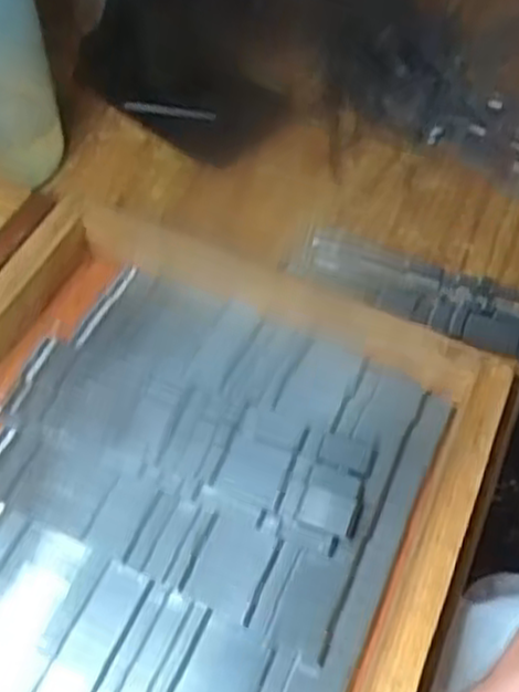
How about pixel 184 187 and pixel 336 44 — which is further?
pixel 336 44

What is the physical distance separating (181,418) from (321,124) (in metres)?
0.199

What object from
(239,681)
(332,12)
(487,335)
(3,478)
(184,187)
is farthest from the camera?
(332,12)

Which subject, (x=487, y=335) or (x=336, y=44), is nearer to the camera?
(x=487, y=335)

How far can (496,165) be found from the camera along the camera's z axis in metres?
0.432

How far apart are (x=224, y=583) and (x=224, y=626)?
1.4 cm

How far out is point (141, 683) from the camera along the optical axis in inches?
10.64

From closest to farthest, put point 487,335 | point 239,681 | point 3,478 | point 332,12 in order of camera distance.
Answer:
point 239,681
point 3,478
point 487,335
point 332,12

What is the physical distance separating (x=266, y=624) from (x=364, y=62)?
0.309m

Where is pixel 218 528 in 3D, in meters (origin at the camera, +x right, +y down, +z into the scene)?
(-0.015, 0.064, 0.295)

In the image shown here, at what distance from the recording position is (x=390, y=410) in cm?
33.2

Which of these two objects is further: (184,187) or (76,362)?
(184,187)

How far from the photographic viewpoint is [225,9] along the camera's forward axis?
1.396 feet

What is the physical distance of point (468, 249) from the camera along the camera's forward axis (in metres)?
0.399

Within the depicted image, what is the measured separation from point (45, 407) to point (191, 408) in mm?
56

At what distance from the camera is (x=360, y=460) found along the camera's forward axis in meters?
0.314

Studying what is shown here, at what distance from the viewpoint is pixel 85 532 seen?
295mm

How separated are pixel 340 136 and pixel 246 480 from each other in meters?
0.210

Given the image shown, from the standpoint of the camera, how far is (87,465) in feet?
1.002

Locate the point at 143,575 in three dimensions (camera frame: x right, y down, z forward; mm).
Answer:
(-40, 78, 288)

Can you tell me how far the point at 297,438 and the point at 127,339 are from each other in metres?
0.082

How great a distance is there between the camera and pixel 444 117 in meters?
0.447

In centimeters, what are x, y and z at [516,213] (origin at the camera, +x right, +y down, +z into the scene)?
(12.7, -6.6, 41.4)
